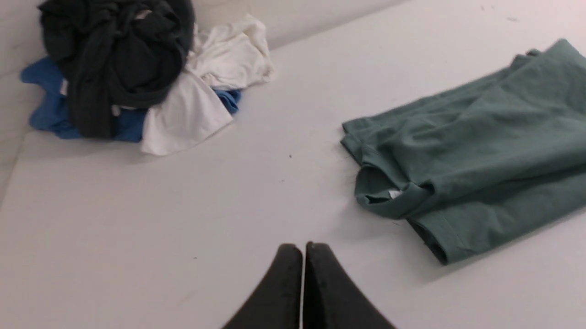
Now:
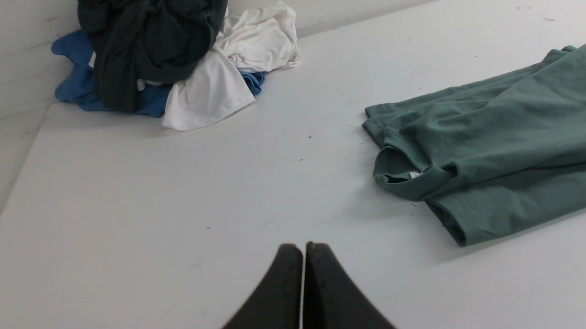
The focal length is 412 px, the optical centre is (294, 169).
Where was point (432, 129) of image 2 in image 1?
[408, 145]
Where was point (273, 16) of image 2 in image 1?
[242, 31]
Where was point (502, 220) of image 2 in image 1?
[481, 237]
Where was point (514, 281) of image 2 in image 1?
[495, 297]
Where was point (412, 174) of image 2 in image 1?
[391, 193]
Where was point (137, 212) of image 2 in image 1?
[122, 246]
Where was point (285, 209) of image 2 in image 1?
[271, 234]
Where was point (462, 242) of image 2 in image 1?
[444, 260]
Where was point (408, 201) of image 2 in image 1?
[390, 220]
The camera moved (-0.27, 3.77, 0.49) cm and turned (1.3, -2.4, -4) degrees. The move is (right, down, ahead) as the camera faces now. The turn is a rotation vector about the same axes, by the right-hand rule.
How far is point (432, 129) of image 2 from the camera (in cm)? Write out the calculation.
Match in image 1: (408, 145)
Lens distortion: small
Corrected for the turn = (408, 145) rotated by (-1.3, 2.4, 4) degrees = (428, 163)
Disparity in y = 163 - 129 = 34 px
Pixels from centre = 163 - 169 = -6 px
Depth = (focal length * move down - pixels from centre * move ahead) / disparity = (412 * 3.77 - (-6) * 0.49) / 34 = (1553.24 - (-2.94)) / 34 = 1556.18 / 34 = 45.8 cm
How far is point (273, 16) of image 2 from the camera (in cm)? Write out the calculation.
Match in image 1: (242, 31)
Lens distortion: small
Corrected for the turn = (242, 31) rotated by (-1.3, 2.4, 4) degrees = (269, 39)
Disparity in y = 39 - 16 = 23 px
Pixels from centre = 39 - 169 = -130 px
Depth = (focal length * move down - pixels from centre * move ahead) / disparity = (412 * 3.77 - (-130) * 0.49) / 23 = (1553.24 - (-63.7)) / 23 = 1616.94 / 23 = 70.3 cm
